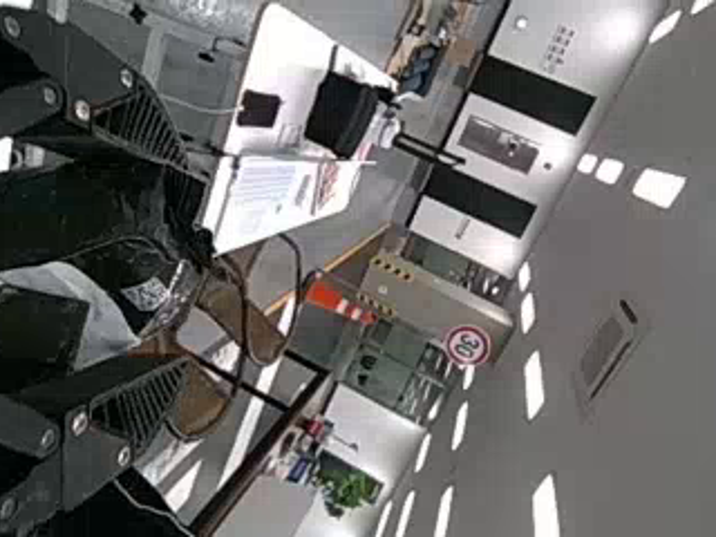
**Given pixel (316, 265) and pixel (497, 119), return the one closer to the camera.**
Pixel (316, 265)

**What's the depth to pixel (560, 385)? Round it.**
15 feet

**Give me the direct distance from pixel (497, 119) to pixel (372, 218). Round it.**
13 feet

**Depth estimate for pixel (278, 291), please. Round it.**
15 feet

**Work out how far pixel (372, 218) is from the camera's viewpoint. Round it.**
24 feet

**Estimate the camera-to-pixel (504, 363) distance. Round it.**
24 feet

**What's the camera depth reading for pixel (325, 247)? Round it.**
18 feet

